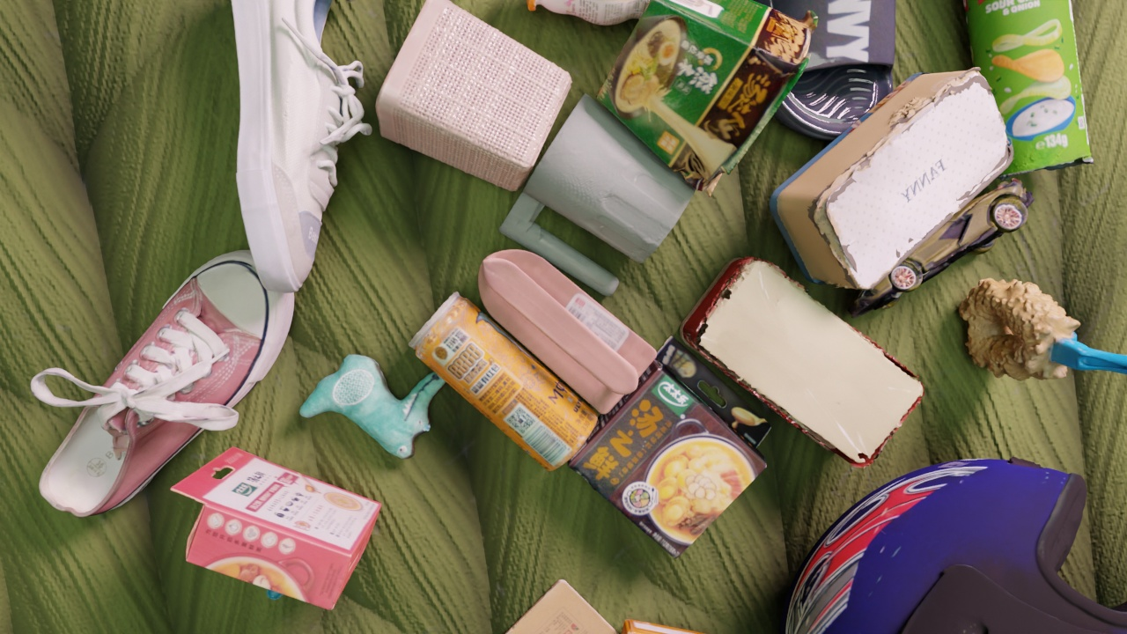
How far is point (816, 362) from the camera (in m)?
0.567
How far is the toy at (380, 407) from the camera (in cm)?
62.3
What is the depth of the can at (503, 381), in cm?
60.9
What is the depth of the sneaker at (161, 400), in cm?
58.3
